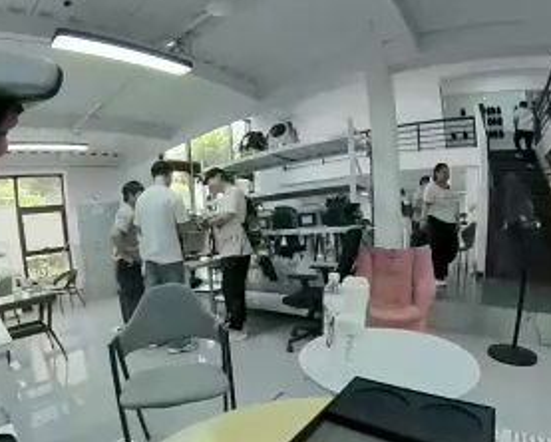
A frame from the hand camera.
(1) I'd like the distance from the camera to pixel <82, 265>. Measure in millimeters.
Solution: Approximately 5179 millimeters.
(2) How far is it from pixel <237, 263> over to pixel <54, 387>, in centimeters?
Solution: My estimate is 199.9 centimeters.
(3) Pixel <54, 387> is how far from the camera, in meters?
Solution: Its depth is about 1.880 meters.
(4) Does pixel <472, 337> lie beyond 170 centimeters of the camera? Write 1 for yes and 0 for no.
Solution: 1
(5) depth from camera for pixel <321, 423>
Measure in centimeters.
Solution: Roughly 31.2 centimeters.
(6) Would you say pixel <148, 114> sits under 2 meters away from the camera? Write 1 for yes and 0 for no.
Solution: 0
